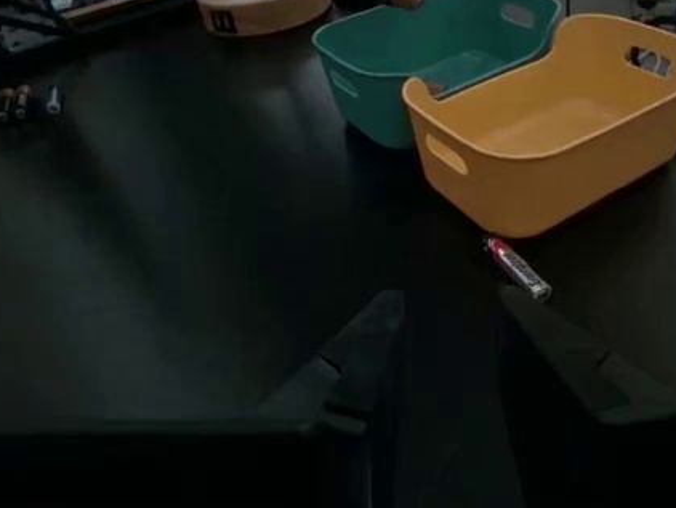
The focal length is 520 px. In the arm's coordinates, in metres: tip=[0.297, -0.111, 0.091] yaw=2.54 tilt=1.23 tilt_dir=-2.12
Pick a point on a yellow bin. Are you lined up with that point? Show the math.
Yellow bin: pixel (540, 164)
Where the gripper would land if it went straight down: (460, 507)
Offset right in the picture ≈ 0.048 m
Offset up in the picture ≈ 0.118 m
Picture right, in the arm's axes = (cos(yaw), sin(yaw)) = (cos(2.54), sin(2.54)) = (-0.824, 0.566)
Picture up, in the arm's axes = (-sin(yaw), cos(yaw)) = (-0.566, -0.824)
Move = offset right × picture right + offset up × picture up = 0.048 × (-0.824, 0.566) + 0.118 × (-0.566, -0.824) = (-0.106, -0.070) m
Goal = tip + move = (0.297, -0.111) + (-0.106, -0.070) = (0.191, -0.181) m
Length of the move = √((-0.106)² + (-0.070)²) = 0.127 m
Lined up (within 0.02 m)? 0.127 ≥ 0.02, so no
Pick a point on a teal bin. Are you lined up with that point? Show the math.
Teal bin: pixel (476, 32)
Where the gripper would land if it went straight down: (460, 507)
Offset right in the picture ≈ 0.047 m
Offset up in the picture ≈ 0.344 m
Picture right, in the arm's axes = (cos(yaw), sin(yaw)) = (cos(2.54), sin(2.54)) = (-0.824, 0.566)
Picture up, in the arm's axes = (-sin(yaw), cos(yaw)) = (-0.566, -0.824)
Move = offset right × picture right + offset up × picture up = 0.047 × (-0.824, 0.566) + 0.344 × (-0.566, -0.824) = (-0.233, -0.257) m
Goal = tip + move = (0.297, -0.111) + (-0.233, -0.257) = (0.064, -0.368) m
Length of the move = √((-0.233)² + (-0.257)²) = 0.347 m
Lined up (within 0.02 m)? 0.347 ≥ 0.02, so no
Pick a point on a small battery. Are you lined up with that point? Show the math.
Small battery: pixel (516, 266)
Where the gripper would land if it went straight down: (460, 507)
Offset right in the picture ≈ 0.036 m
Offset up in the picture ≈ 0.101 m
Picture right, in the arm's axes = (cos(yaw), sin(yaw)) = (cos(2.54), sin(2.54)) = (-0.824, 0.566)
Picture up, in the arm's axes = (-sin(yaw), cos(yaw)) = (-0.566, -0.824)
Move = offset right × picture right + offset up × picture up = 0.036 × (-0.824, 0.566) + 0.101 × (-0.566, -0.824) = (-0.087, -0.063) m
Goal = tip + move = (0.297, -0.111) + (-0.087, -0.063) = (0.210, -0.174) m
Length of the move = √((-0.087)² + (-0.063)²) = 0.107 m
Lined up (within 0.02 m)? 0.107 ≥ 0.02, so no
